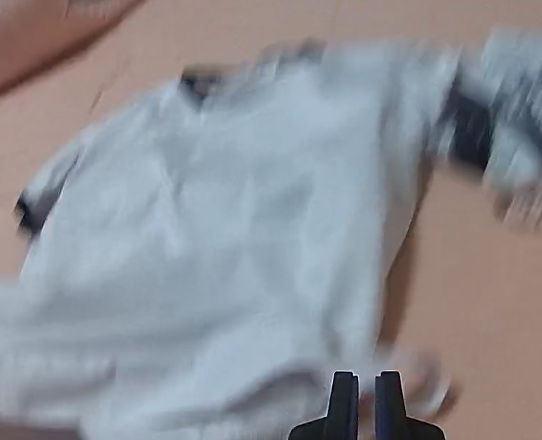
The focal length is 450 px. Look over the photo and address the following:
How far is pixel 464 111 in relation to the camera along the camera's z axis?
0.893 feet

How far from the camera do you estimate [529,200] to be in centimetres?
21.8

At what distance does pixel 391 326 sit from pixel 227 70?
34.7 centimetres

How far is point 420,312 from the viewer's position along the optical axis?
0.679 ft

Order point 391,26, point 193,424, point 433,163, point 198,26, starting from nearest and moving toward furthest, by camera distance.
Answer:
1. point 193,424
2. point 433,163
3. point 391,26
4. point 198,26

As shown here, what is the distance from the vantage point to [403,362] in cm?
18.8

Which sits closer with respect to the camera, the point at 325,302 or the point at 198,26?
the point at 325,302

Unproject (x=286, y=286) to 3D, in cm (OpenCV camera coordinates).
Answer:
(0.8, 3.3, 22.3)

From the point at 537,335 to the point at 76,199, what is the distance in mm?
363

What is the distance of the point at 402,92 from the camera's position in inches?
11.87

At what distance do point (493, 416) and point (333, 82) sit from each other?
10.21 inches

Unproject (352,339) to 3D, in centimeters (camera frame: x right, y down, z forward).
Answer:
(3.5, 5.3, 19.5)

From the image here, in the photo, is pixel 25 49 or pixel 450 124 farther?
pixel 25 49

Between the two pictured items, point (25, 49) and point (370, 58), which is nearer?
point (370, 58)

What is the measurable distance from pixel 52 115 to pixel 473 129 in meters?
0.565

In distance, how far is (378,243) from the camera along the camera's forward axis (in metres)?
0.220

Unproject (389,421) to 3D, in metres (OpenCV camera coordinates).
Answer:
(0.026, 0.046, 0.094)

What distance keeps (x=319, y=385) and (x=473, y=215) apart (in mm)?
127

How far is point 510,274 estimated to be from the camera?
201 millimetres

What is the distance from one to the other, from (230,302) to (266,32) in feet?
1.251

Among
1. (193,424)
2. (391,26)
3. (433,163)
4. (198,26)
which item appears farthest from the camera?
(198,26)

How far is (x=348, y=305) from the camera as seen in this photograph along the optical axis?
0.205 m

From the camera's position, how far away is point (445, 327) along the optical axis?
19.7cm
